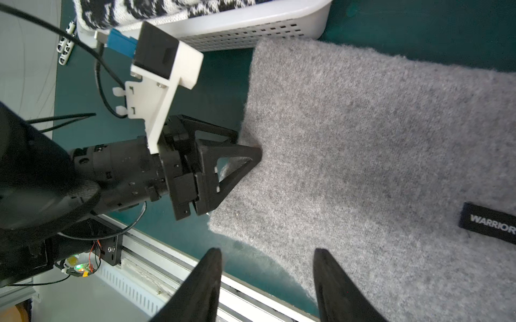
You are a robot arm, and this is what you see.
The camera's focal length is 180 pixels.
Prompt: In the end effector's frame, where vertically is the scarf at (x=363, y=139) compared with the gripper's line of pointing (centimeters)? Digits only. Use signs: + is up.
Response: +2.7

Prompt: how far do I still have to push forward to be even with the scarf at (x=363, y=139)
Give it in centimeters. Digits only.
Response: 9.9

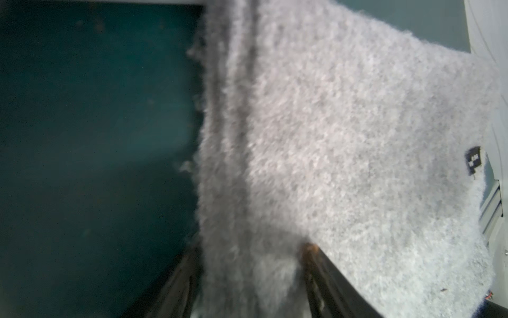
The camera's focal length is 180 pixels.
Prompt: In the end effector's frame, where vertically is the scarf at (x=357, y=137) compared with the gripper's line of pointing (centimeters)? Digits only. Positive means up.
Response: +5.1

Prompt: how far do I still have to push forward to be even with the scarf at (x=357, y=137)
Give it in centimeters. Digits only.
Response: 3.1

